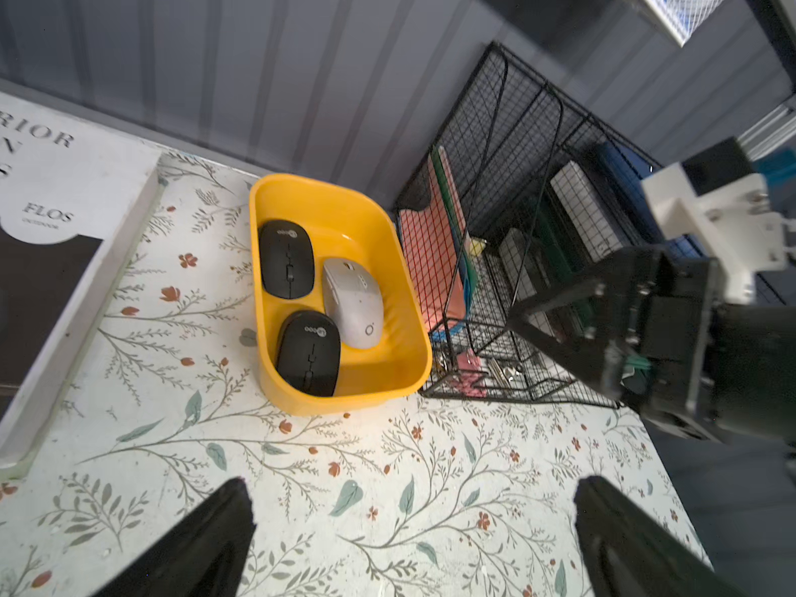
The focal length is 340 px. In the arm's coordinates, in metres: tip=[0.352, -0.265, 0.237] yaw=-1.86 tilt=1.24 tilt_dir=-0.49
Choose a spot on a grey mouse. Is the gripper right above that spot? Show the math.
Grey mouse: pixel (352, 300)
Spot straight below the gripper: (260, 568)
Offset right in the picture: about 0.026 m
Offset up in the picture: about 0.209 m
Picture right, in the arm's axes = (cos(yaw), sin(yaw)) = (cos(-1.86), sin(-1.86)) = (-0.285, -0.958)
Picture up, in the arm's axes = (-sin(yaw), cos(yaw)) = (0.958, -0.285)
Move = offset right * picture right + offset up * picture up = 0.026 * (-0.285, -0.958) + 0.209 * (0.958, -0.285) = (0.193, -0.084) m
Goal = tip + move = (0.352, -0.265) + (0.193, -0.084) = (0.545, -0.349) m
Length of the move = sqrt(0.193^2 + (-0.084)^2) = 0.210 m
Lined up (within 0.02 m)? 0.210 >= 0.02, so no
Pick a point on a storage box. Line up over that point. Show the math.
Storage box: pixel (378, 369)
Spot straight below the gripper: (260, 568)
Offset right in the picture: about 0.078 m
Offset up in the picture: about 0.167 m
Picture right, in the arm's axes = (cos(yaw), sin(yaw)) = (cos(-1.86), sin(-1.86)) = (-0.285, -0.958)
Picture up, in the arm's axes = (-sin(yaw), cos(yaw)) = (0.958, -0.285)
Move = offset right * picture right + offset up * picture up = 0.078 * (-0.285, -0.958) + 0.167 * (0.958, -0.285) = (0.138, -0.122) m
Goal = tip + move = (0.352, -0.265) + (0.138, -0.122) = (0.490, -0.387) m
Length of the move = sqrt(0.138^2 + (-0.122)^2) = 0.184 m
Lined up already (within 0.02 m)? 0.184 >= 0.02, so no
